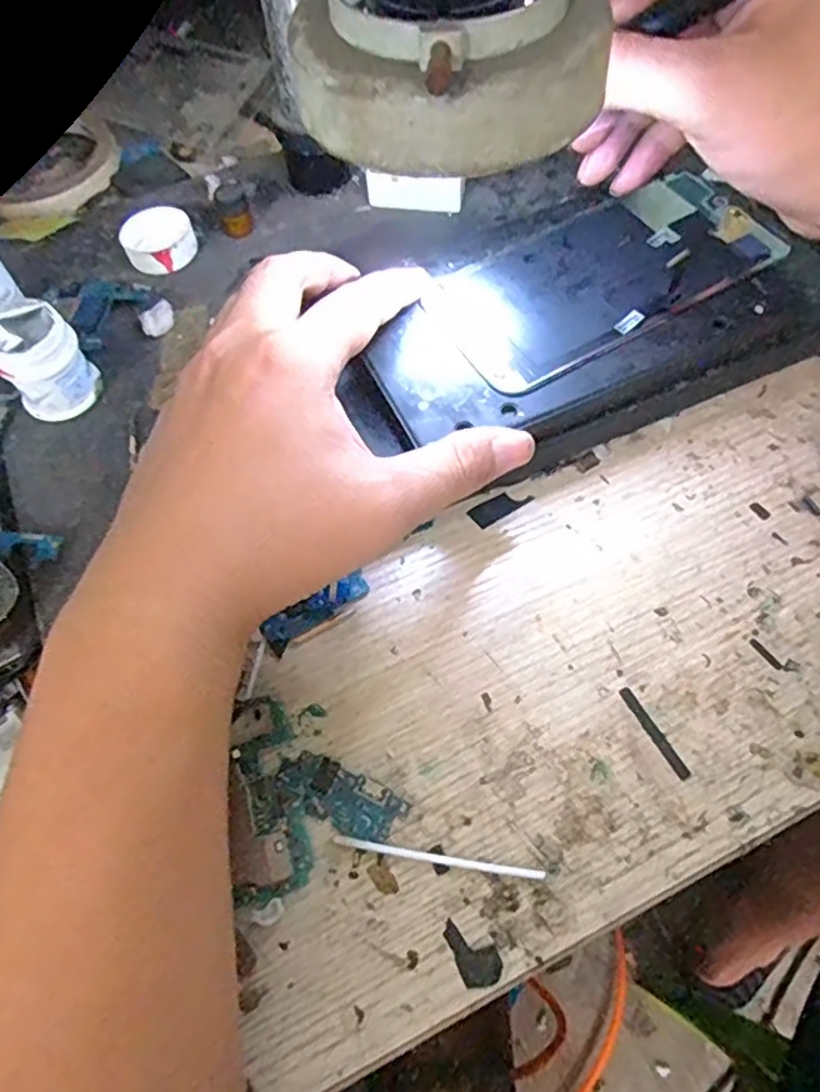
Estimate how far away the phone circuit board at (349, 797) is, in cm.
24.7
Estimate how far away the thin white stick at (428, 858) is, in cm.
23.7
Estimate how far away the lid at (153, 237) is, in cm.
34.9
